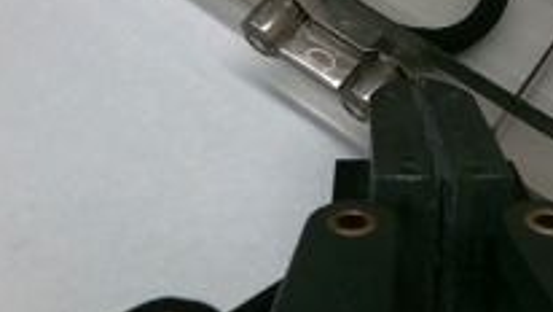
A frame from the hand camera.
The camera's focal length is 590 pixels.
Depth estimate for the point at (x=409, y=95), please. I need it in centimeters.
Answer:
8.9
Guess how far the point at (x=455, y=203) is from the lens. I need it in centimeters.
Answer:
6.8
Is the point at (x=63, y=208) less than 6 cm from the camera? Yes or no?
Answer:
No.
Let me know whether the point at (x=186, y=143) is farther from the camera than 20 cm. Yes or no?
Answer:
No.
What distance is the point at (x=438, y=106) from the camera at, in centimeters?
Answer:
8.5
